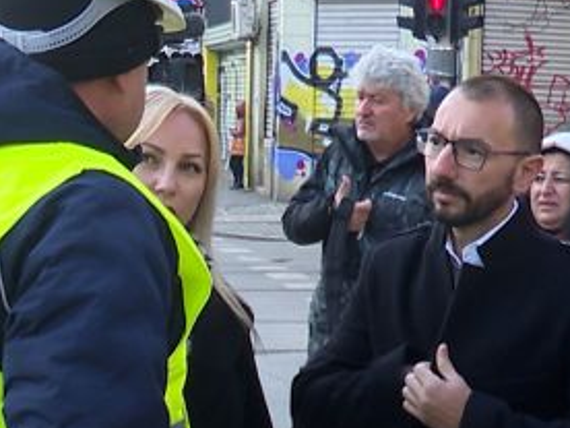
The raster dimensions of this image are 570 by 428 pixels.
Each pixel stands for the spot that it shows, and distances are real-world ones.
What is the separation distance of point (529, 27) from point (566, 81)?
40.8 inches

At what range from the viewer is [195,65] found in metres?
4.50

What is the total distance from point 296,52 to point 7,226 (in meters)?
22.8

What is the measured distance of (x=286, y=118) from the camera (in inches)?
969

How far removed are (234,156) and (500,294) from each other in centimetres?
2519

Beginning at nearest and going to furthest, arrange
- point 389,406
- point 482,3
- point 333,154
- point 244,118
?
point 389,406
point 333,154
point 482,3
point 244,118

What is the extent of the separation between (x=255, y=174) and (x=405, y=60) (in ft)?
73.8

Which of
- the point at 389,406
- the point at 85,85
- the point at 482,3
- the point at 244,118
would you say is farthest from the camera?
the point at 244,118

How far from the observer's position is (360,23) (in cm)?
2392

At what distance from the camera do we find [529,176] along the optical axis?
125 inches

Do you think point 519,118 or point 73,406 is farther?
point 519,118

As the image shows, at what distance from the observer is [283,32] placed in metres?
24.5

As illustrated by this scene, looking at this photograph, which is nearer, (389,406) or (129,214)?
(129,214)

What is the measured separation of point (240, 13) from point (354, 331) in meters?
24.4

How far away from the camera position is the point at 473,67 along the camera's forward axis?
22.4 m

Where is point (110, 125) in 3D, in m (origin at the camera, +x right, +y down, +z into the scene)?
(-0.25, -0.13, 2.07)

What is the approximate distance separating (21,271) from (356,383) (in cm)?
148

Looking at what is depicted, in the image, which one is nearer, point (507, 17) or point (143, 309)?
point (143, 309)

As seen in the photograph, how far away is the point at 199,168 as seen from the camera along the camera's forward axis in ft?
10.4

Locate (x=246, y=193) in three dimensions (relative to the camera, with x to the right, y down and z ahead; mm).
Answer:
(-701, -378, 26773)

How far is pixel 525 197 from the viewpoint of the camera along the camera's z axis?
3204mm

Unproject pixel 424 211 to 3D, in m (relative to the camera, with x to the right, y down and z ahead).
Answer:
(0.49, -0.01, 5.02)

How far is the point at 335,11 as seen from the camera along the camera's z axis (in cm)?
2417
